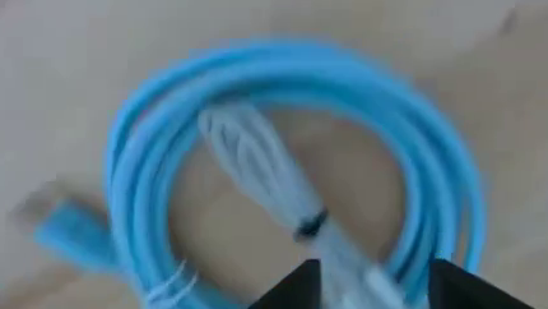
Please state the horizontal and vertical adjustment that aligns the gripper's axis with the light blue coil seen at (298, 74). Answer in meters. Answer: The alignment correction needed for the light blue coil seen at (298, 74) in gripper coordinates is 0.022 meters left and 0.048 meters up.
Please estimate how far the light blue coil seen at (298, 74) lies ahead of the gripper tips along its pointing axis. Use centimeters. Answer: In the pointing direction, the distance still to close between the jaws and the light blue coil seen at (298, 74) is 4.7 centimeters.
